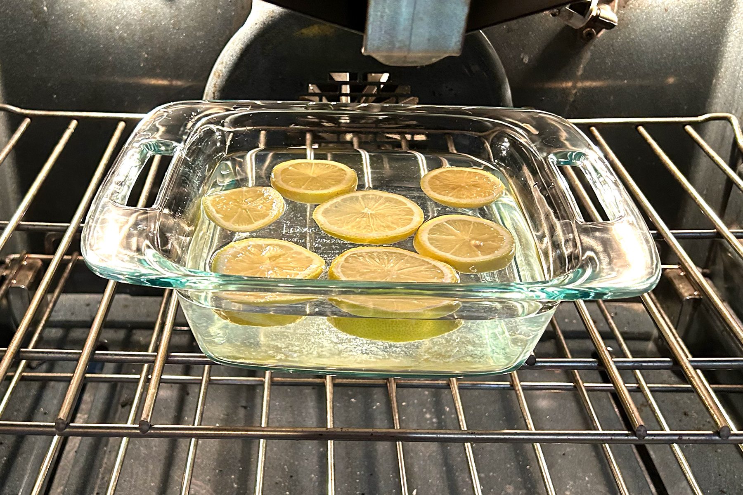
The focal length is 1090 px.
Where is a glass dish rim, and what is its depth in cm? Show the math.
Location: (327, 286)
Opposite edges: (82, 246), (657, 273)
Size in pixels = sqrt((657 - 82)^2 + (273 - 246)^2) = 576 px
Physical size: about 25.6 cm
Depth = focal length * physical size / size in pixels = 1090 * 25.6 / 576 = 48.4 cm
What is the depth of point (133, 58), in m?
0.695
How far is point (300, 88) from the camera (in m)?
0.666
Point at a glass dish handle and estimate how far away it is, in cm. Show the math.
Location: (611, 236)
Opposite edges: (589, 152), (628, 296)
Size in pixels = sqrt((628 - 589)^2 + (296 - 152)^2) = 149 px
Physical size: about 7.1 cm
Depth = focal length * physical size / size in pixels = 1090 * 7.1 / 149 = 51.9 cm
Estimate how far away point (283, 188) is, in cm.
62.4
